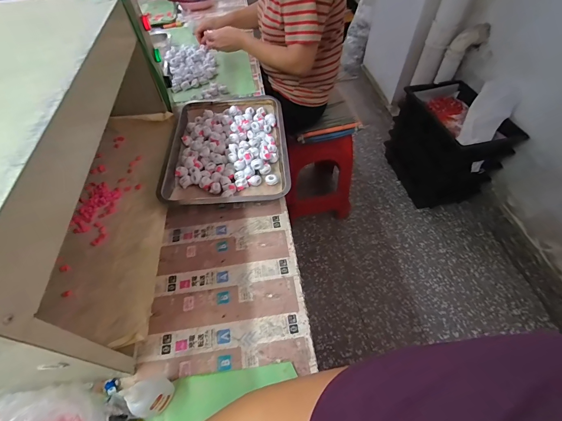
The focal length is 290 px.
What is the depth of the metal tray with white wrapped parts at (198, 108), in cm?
64.5
